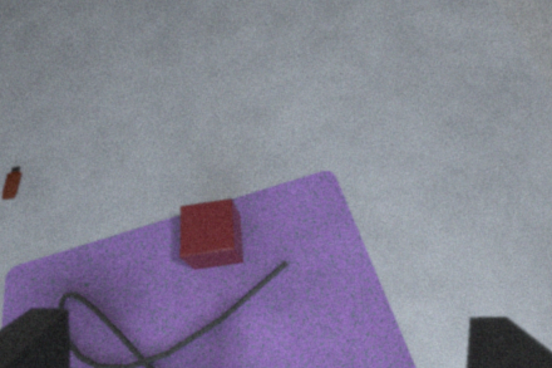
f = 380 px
Q: In the end effector frame, what up/down move lines me up with point <314, 119>?
(1) up: 56mm
(2) down: 56mm
A: (1) up: 56mm
Q: In the end effector frame, what up/down move lines me up with point <321, 77>?
(1) up: 100mm
(2) down: 100mm
A: (1) up: 100mm
Q: Measure how far the block located at <211, 234> is from the gripper's fingertips.
(1) 99mm
(2) 141mm
(3) 202mm
(4) 69mm
A: (3) 202mm
Q: Operator check: the plug located at <11, 184> left or right of TCP?
(1) left
(2) right
A: (1) left
